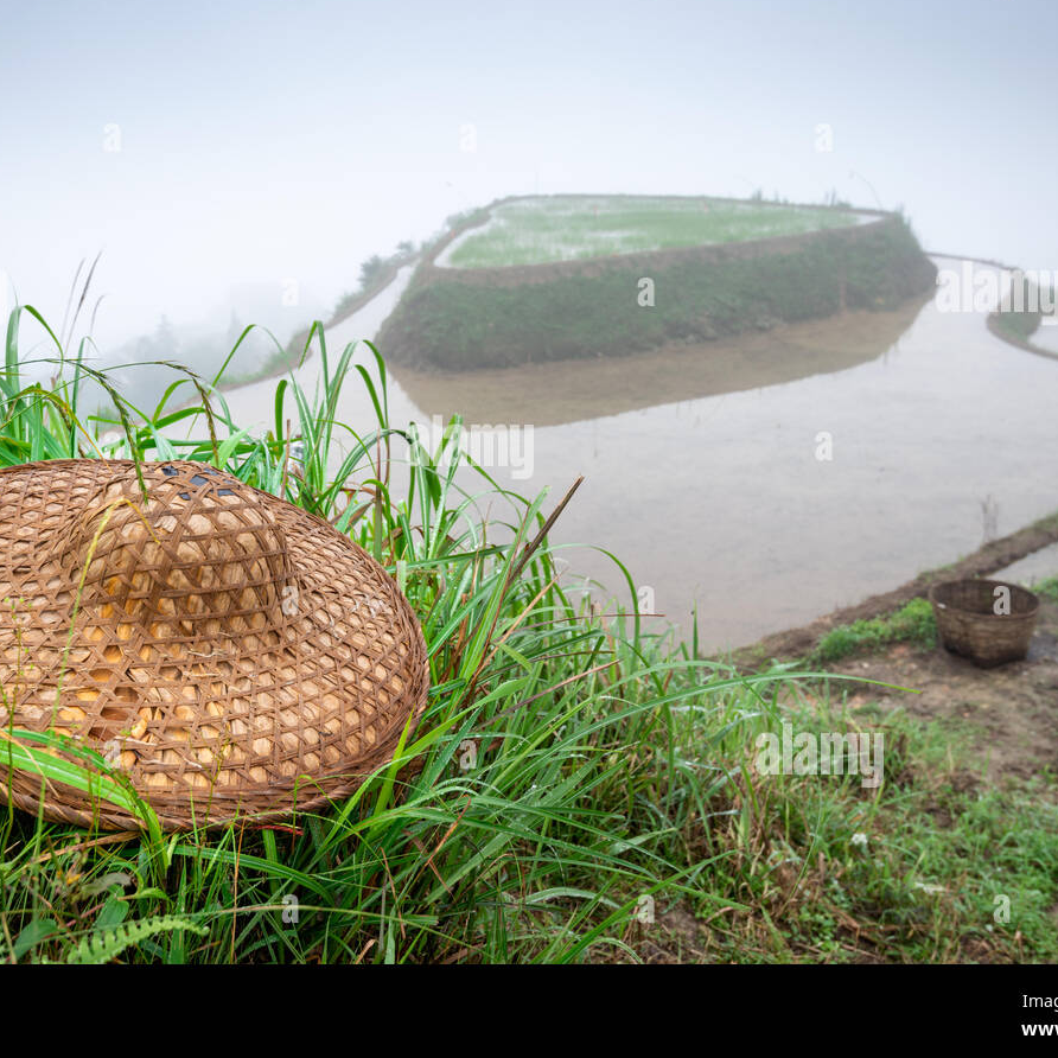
What's the camera depth reading for the fern frond near (128,937)? (Unit: cm) No need to be exact.
74 cm
